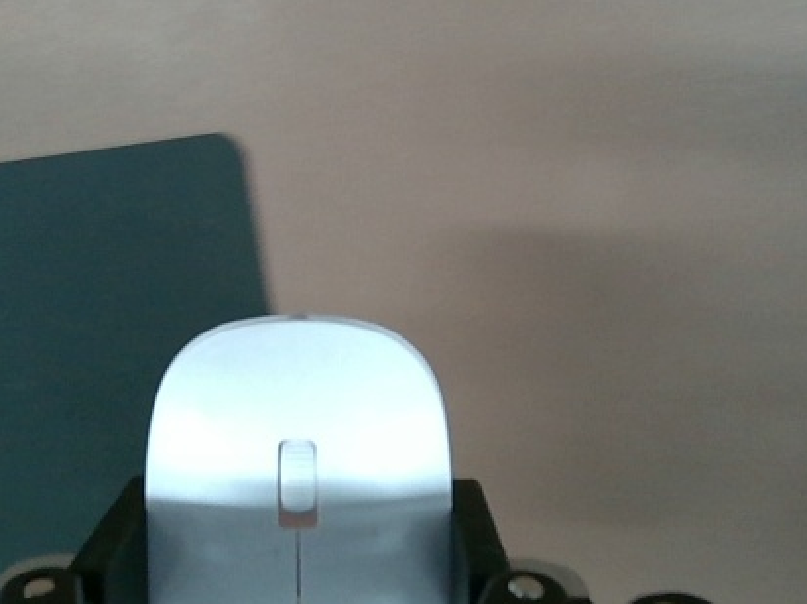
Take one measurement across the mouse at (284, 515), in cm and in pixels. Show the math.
Real size ≈ 5.4 cm
Edges: (148, 515), (449, 515)
Size in the image = 449 - 148 = 301 px
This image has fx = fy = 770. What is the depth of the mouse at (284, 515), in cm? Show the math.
Distance = focal length · real size / size in the image = 770 · 5.4 / 301 = 13.8 cm
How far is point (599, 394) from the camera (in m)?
0.288
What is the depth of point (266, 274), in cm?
29.1
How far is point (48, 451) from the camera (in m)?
0.322
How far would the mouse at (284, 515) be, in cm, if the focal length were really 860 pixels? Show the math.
Distance = focal length · real size / size in the image = 860 · 5.4 / 301 = 15.4 cm
